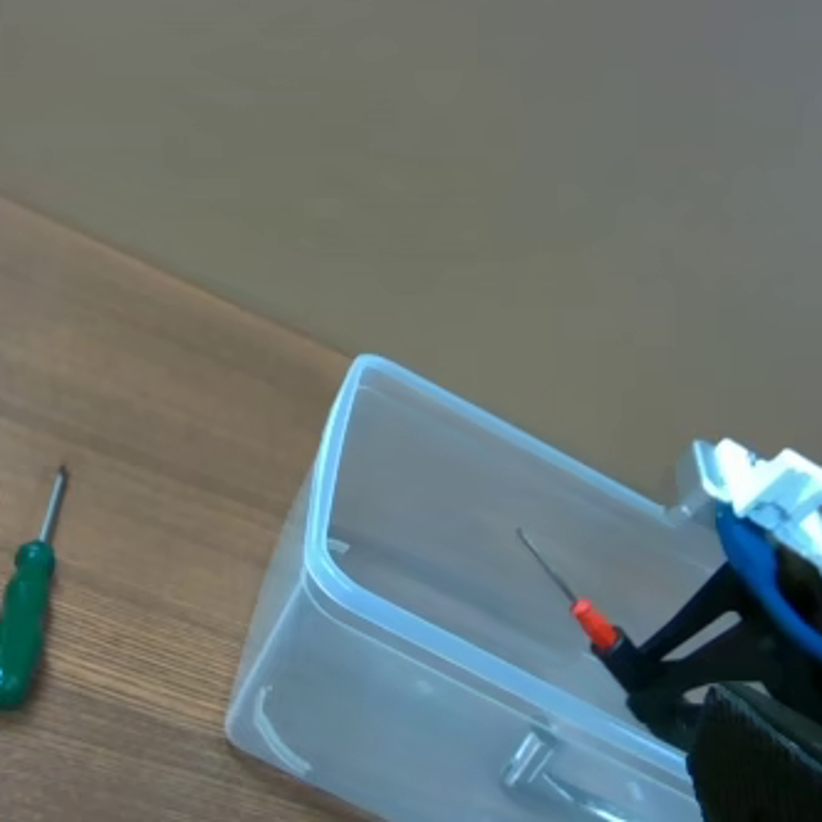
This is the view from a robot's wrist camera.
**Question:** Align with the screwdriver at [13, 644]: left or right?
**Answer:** left

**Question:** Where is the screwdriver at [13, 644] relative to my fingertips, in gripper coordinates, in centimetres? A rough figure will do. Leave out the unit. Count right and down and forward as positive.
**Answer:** -10, 11, 14

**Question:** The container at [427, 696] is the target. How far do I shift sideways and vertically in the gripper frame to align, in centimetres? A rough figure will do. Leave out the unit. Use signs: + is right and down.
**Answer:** 3, 12

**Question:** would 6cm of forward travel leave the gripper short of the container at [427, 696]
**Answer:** Yes

